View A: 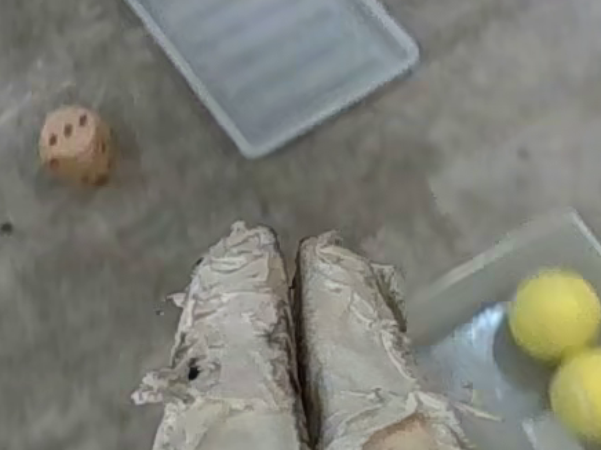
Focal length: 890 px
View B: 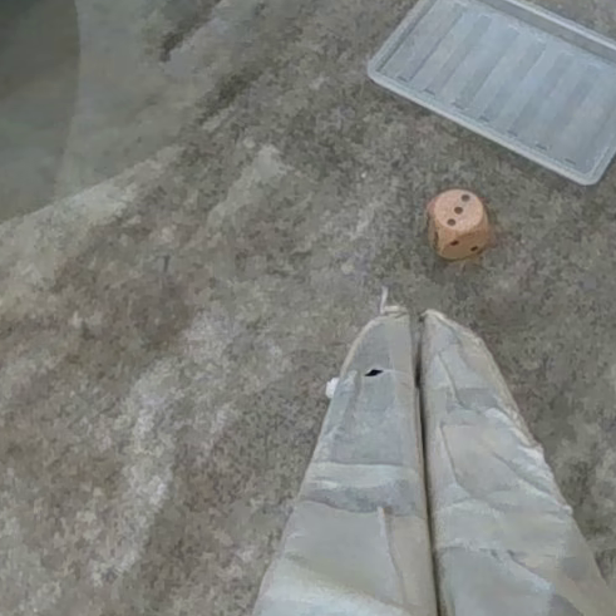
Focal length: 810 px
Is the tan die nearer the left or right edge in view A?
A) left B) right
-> A
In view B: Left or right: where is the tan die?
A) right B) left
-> A
